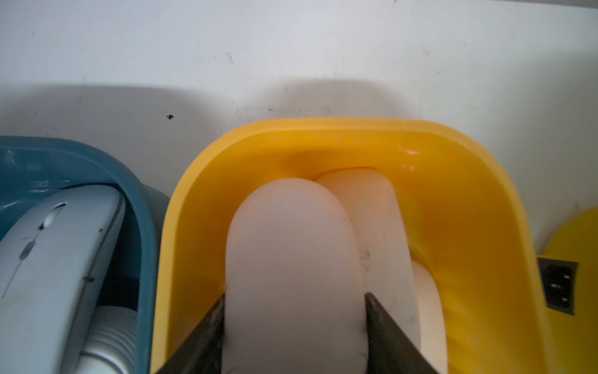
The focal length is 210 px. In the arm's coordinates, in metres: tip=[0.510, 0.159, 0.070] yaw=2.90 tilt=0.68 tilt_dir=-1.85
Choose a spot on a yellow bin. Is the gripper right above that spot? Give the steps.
Yellow bin: pixel (485, 194)
Where the gripper would land: (298, 304)
Error right in the image: about 0.096 m
Error up in the image: about 0.049 m
Image right, in the arm's axes = (cos(yaw), sin(yaw)) = (cos(2.90), sin(2.90)) = (-0.971, 0.239)
Image up, in the arm's axes = (-sin(yaw), cos(yaw)) = (-0.239, -0.971)
Move = error right * image right + error up * image up = 0.096 * (-0.971, 0.239) + 0.049 * (-0.239, -0.971) = (-0.105, -0.025) m
Target = tip + move = (0.510, 0.159) + (-0.105, -0.025) = (0.405, 0.134) m
Distance to move = sqrt((-0.105)^2 + (-0.025)^2) = 0.108 m
Lined up (within 0.02 m)? 0.108 >= 0.02, so no
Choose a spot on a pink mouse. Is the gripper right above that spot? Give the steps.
Pink mouse: pixel (291, 246)
Where the gripper would land: (298, 304)
Error right in the image: about -0.004 m
Error up in the image: about 0.025 m
Image right, in the arm's axes = (cos(yaw), sin(yaw)) = (cos(2.90), sin(2.90)) = (-0.971, 0.239)
Image up, in the arm's axes = (-sin(yaw), cos(yaw)) = (-0.239, -0.971)
Move = error right * image right + error up * image up = -0.004 * (-0.971, 0.239) + 0.025 * (-0.239, -0.971) = (-0.002, -0.025) m
Target = tip + move = (0.510, 0.159) + (-0.002, -0.025) = (0.508, 0.134) m
Distance to move = sqrt((-0.002)^2 + (-0.025)^2) = 0.025 m
Lined up (within 0.02 m)? 0.025 >= 0.02, so no
